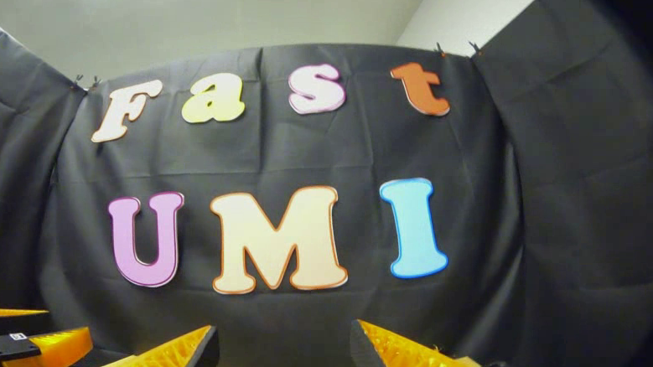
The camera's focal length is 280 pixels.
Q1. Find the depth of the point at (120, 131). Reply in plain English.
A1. I'd estimate 0.750 m.

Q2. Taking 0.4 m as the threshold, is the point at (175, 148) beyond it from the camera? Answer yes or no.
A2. yes

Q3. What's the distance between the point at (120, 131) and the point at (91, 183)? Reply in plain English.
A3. ~0.241 m

